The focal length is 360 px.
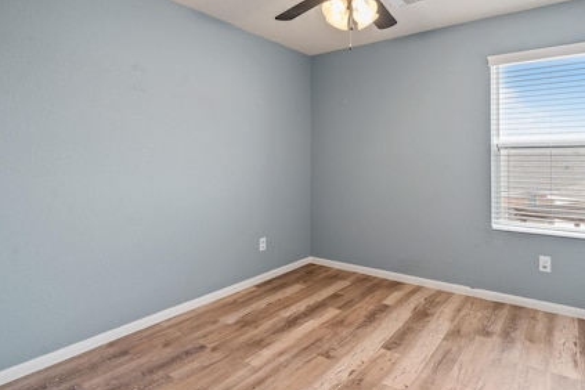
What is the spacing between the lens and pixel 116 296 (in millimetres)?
2770

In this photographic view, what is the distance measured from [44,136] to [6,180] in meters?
0.32

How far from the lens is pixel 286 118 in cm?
401

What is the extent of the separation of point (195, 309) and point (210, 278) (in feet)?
0.90

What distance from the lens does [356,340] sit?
2.57 metres

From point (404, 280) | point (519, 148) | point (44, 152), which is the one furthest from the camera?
point (404, 280)

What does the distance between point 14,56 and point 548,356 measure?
3732 mm

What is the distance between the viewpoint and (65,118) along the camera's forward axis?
2.43 m

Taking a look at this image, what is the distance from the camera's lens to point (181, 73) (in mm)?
3012

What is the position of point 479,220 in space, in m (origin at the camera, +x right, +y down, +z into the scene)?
(1.71, 0.23, 3.12)

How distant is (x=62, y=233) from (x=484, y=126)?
131 inches

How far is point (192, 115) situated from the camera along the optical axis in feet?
10.2

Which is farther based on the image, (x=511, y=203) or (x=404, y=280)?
(x=404, y=280)

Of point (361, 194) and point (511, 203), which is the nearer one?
point (511, 203)

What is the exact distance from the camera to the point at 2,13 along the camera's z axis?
215 centimetres

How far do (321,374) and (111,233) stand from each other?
1710 mm

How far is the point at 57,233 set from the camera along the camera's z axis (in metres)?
2.45

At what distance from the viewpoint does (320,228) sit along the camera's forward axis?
4.37 meters

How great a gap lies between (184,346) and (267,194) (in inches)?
66.2

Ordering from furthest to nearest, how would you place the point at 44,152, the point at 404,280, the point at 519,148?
1. the point at 404,280
2. the point at 519,148
3. the point at 44,152

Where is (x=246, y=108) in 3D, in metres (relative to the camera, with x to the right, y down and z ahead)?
(-0.43, -0.87, 3.57)

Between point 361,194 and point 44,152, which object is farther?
point 361,194

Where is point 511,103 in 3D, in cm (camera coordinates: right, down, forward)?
(192, -80, 287)
